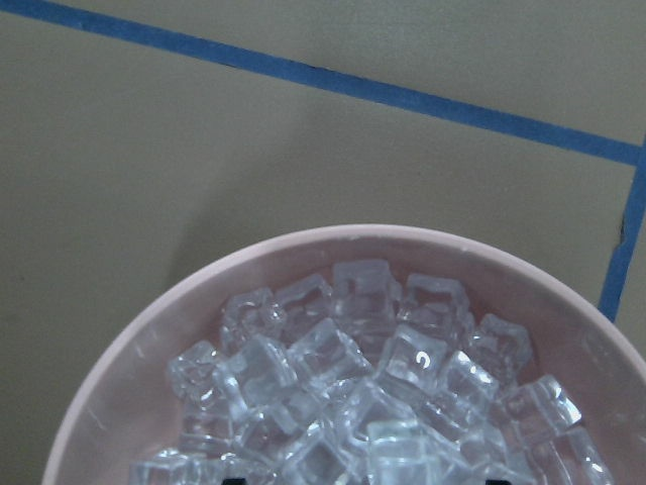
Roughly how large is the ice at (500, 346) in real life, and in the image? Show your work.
Physical size: about 2.4 cm
Edge pixels: (476, 328), (524, 365)
Size in pixels = sqrt((524 - 476)^2 + (365 - 328)^2) = 61 px
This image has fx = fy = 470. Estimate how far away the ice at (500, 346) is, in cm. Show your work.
Depth = focal length * physical size / size in pixels = 470 * 2.4 / 61 = 18.5 cm
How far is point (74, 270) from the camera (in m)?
0.238
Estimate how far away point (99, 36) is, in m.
0.233
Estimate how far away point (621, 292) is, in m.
0.233
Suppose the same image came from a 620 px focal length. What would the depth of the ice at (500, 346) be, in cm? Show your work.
Depth = focal length * physical size / size in pixels = 620 * 2.4 / 61 = 24.4 cm
